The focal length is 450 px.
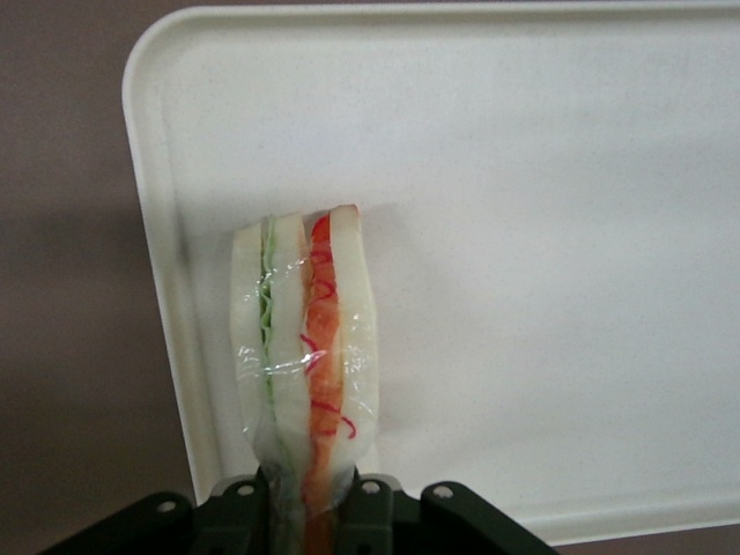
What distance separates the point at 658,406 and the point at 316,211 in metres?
0.210

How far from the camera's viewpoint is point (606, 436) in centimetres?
24.4

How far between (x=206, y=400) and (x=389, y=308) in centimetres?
9.8

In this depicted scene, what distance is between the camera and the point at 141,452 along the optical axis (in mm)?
221

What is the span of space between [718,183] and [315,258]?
0.653 ft

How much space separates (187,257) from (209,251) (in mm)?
10

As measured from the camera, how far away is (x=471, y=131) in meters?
0.194

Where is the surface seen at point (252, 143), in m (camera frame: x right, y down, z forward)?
(-0.050, -0.058, 0.185)

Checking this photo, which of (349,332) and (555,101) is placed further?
(555,101)

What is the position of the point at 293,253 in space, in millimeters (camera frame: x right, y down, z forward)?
(-25, -9, 142)

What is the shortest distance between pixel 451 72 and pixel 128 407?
21.3 cm

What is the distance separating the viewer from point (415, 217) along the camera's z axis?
0.201 metres

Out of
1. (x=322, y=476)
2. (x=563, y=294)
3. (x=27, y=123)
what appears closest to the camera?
(x=322, y=476)

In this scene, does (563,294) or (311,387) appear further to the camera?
(563,294)

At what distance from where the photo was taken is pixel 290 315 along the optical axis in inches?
5.30

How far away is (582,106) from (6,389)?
29.0 centimetres

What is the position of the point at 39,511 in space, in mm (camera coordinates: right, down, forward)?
(-167, 114, 224)

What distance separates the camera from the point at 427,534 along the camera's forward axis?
10.4 centimetres

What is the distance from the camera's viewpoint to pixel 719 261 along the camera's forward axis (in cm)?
22.3

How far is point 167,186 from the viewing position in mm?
185

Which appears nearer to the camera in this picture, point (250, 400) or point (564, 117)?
point (250, 400)

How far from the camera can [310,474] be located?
0.122 meters

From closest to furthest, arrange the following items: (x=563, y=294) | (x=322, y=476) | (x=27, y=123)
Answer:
(x=322, y=476)
(x=27, y=123)
(x=563, y=294)
